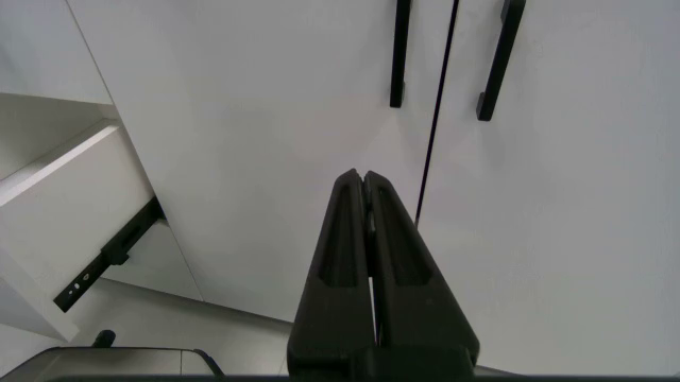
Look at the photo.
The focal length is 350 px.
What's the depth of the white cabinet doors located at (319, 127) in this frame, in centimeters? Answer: Roughly 36.1 cm.
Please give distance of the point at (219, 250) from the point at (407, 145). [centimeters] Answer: Close to 35.9 cm.
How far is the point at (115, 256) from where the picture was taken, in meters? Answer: Roughly 0.476 m.
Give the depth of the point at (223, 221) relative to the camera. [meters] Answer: About 0.502 m.
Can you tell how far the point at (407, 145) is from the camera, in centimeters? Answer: It's roughly 34.6 cm from the lens.
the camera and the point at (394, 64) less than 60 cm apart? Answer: yes
